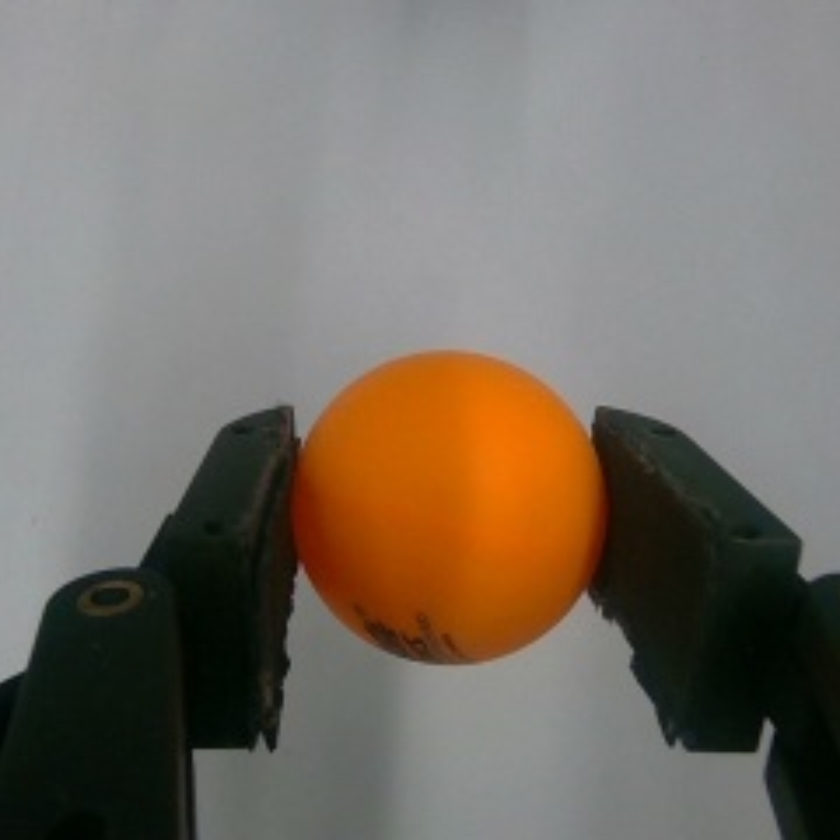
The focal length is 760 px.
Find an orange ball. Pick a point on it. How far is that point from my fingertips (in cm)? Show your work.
Where the fingertips would meet: at (443, 471), depth ≈ 11.4 cm
Orange ball: at (446, 498), depth ≈ 7.5 cm
Ahead = object depth − fingertip depth = 7.5 − 11.4 = -3.9 cm
Right of the fingertips ≈ -0.3 cm
Down from the fingertips ≈ 0.0 cm
Total distance = √(ahead² + right² + down²) = √((-3.9)² + (-0.3)² + 0.0²) = 3.9 cm
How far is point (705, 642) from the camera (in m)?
0.07
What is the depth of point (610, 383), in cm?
22.7
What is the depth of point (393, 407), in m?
0.08
